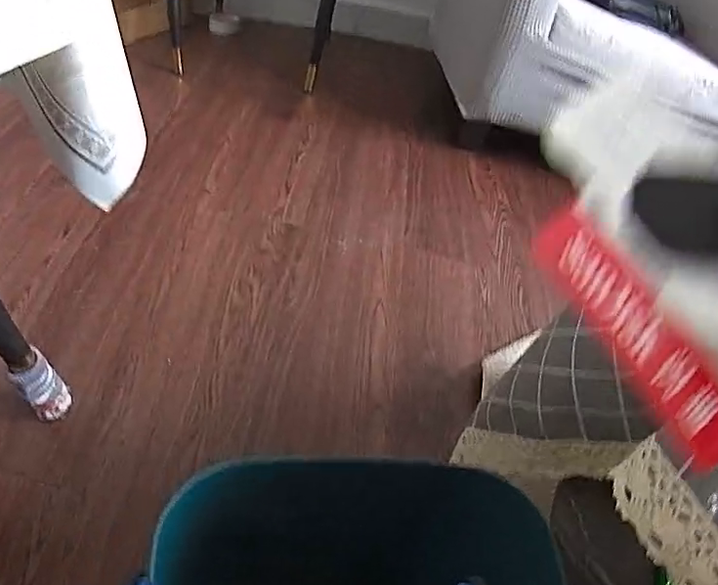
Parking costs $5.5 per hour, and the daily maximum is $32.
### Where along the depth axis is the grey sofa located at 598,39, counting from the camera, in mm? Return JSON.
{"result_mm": 960}

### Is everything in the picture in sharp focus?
No, the red and white item on the right is blurred, while the floor is fairly clear.

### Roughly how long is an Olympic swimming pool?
50 metres

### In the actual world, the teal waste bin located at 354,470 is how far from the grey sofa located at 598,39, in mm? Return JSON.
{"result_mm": 961}

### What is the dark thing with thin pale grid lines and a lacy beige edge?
It looks like a grey checked cloth with lace trim.

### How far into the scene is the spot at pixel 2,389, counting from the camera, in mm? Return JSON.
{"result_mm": 613}

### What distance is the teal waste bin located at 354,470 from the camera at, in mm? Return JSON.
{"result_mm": 319}

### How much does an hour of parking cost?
$5.5

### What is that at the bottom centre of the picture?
It appears to be an open teal bin, seen from above.

